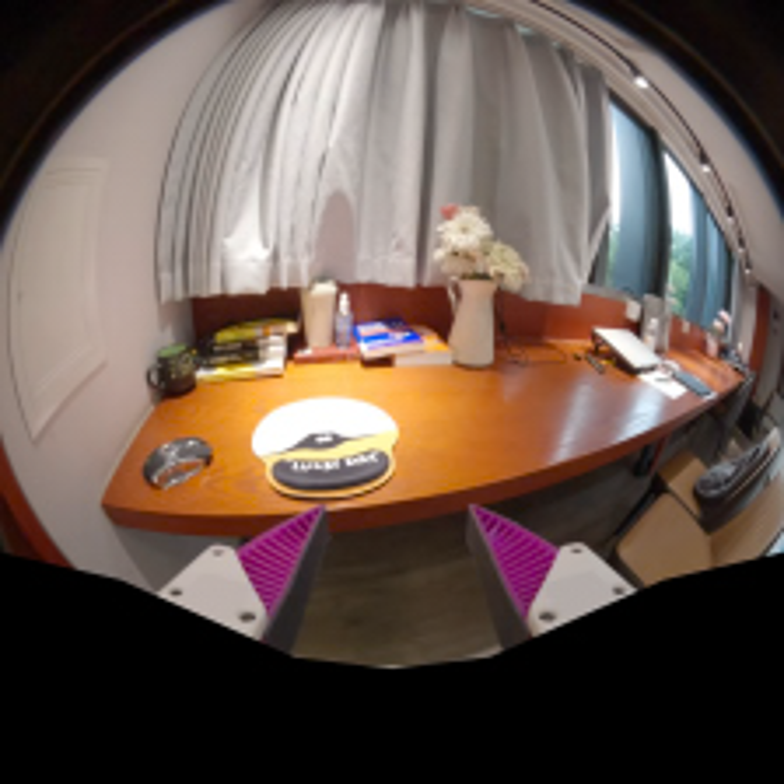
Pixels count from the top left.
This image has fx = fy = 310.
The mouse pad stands 0.8 inches high.
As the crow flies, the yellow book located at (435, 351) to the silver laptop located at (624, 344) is 31.3 inches.
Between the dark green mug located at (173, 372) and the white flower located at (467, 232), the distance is 27.4 inches.
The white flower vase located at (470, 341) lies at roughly 29.0 inches from the camera.
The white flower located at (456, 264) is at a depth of 25.2 inches.
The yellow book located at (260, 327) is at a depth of 27.0 inches.
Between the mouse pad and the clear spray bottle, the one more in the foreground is the mouse pad.
